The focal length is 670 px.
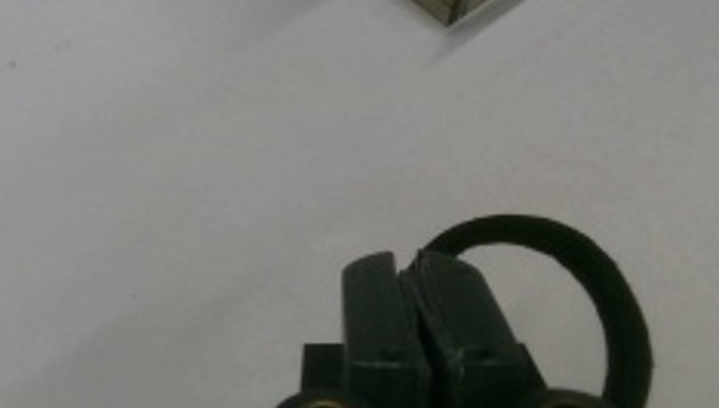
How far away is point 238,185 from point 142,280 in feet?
0.130

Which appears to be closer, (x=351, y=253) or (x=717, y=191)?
(x=351, y=253)

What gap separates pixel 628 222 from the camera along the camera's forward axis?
203 millimetres

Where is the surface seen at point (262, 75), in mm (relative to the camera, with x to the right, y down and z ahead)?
(-32, -41, 220)

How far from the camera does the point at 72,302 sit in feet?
0.563

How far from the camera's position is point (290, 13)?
23.6 cm

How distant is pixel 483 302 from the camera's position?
3.51 inches

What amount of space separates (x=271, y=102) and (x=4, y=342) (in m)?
0.105

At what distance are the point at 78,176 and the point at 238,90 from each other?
0.185ft

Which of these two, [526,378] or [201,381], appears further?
[201,381]

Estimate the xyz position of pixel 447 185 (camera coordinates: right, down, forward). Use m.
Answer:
(0.026, -0.005, 0.204)

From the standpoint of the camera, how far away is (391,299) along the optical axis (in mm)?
92

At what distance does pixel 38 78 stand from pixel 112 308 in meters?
0.085

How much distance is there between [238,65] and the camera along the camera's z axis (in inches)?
8.70

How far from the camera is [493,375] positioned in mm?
76

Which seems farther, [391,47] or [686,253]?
[391,47]

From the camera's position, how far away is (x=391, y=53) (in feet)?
0.758

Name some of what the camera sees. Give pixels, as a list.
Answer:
- black ring [606, 305]
